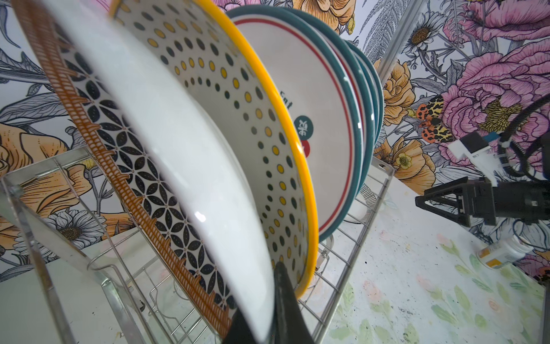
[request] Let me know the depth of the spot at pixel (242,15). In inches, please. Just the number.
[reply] 5.6
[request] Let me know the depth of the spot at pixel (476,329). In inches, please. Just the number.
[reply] 17.3
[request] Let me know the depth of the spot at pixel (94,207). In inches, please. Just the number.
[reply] 15.5
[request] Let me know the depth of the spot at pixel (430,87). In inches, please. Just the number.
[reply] 26.4
